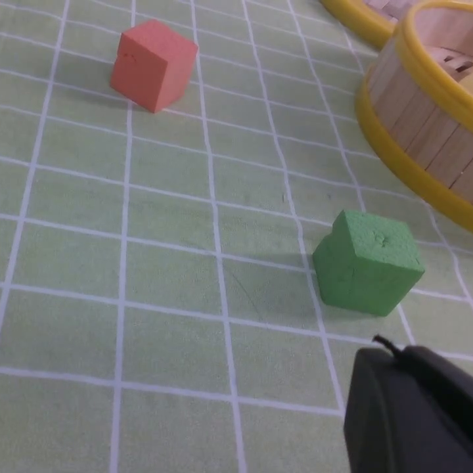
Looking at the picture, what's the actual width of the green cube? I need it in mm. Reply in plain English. About 53 millimetres.
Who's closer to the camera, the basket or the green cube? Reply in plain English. Pretty sure it's the green cube.
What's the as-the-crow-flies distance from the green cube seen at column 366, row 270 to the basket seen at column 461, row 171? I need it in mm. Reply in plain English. About 136 millimetres, straight-line.
